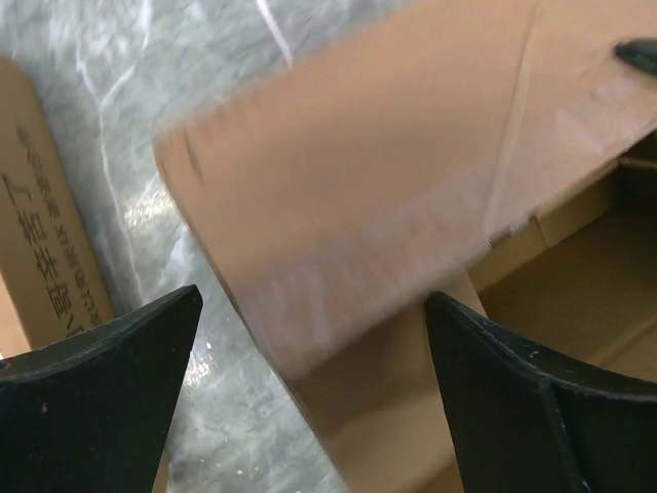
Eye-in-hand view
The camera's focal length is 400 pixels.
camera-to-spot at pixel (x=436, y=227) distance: 11.4 cm
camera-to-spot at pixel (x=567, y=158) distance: 11.6 cm
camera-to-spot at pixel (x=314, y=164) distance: 12.9 cm
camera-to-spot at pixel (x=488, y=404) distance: 9.0 cm
